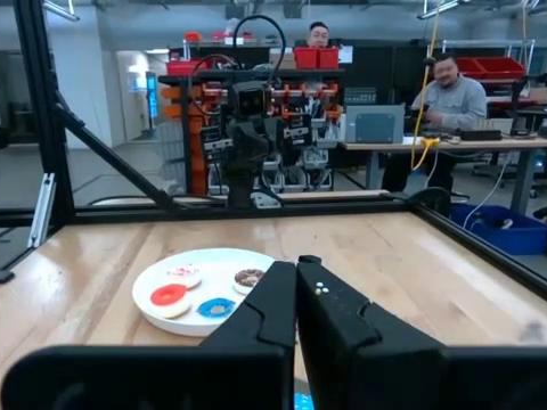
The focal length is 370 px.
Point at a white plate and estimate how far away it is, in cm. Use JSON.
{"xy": [219, 262], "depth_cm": 53.3}
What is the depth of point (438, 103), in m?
2.377
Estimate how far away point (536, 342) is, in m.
0.369
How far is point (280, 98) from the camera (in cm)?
210.2
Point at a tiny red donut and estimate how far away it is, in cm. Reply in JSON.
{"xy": [169, 294], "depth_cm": 43.4}
